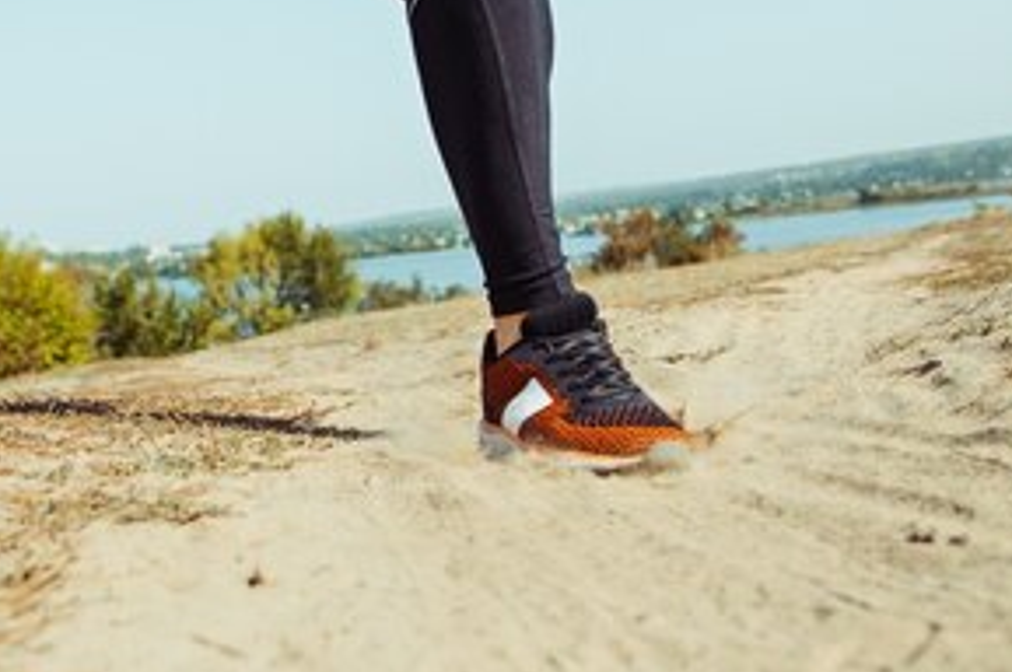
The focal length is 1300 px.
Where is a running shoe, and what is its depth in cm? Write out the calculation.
Location: (572, 393)
Edges: (481, 348), (684, 453)
Apparent size = √((684 − 481)² + (453 − 348)²) = 229 px
True size ≈ 25.0 cm
Distance = focal length × true size / apparent size = 1300 × 25.0 / 229 = 141.9 cm
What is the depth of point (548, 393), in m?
1.426
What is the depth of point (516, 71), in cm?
142.3
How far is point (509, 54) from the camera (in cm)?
141.9
